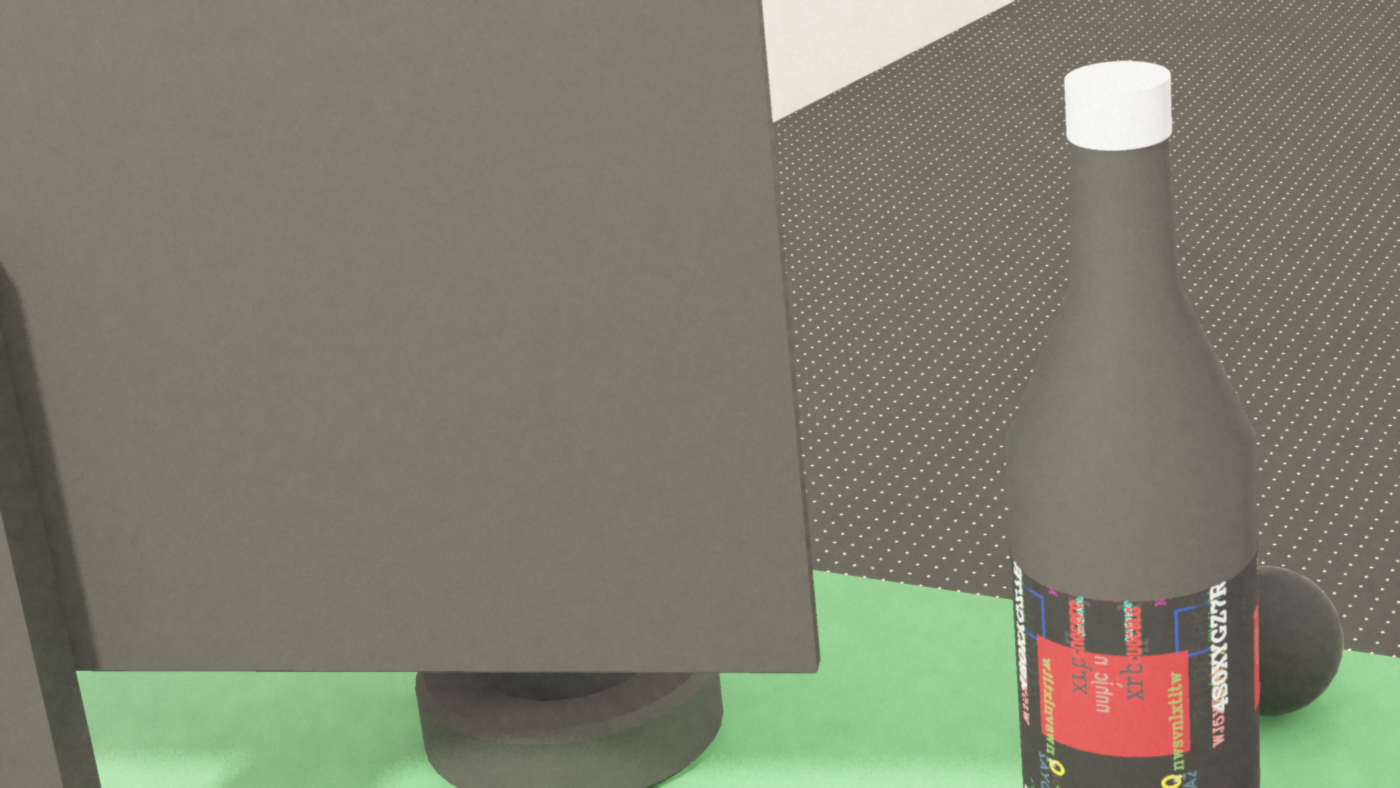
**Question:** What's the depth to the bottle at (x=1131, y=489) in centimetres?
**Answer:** 75.7 cm

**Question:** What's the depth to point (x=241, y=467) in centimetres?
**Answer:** 80.5 cm

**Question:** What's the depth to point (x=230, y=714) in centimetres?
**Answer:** 106.8 cm

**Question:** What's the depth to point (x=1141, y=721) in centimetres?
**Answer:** 78.8 cm

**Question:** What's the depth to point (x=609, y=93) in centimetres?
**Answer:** 73.4 cm

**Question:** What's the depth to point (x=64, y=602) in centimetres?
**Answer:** 83.8 cm

